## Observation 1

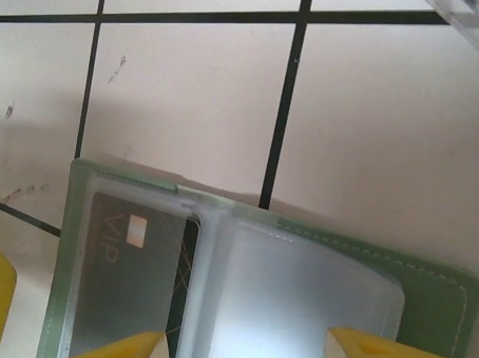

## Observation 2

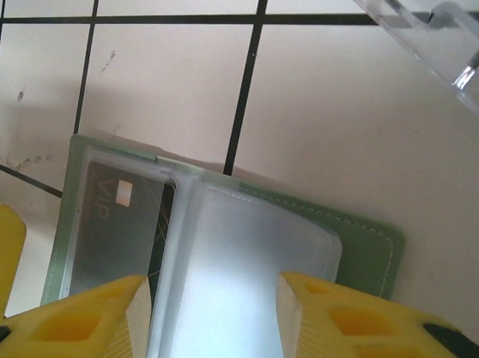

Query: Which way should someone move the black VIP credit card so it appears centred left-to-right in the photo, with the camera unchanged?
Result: Right.
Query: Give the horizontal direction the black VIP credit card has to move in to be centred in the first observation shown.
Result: Right.
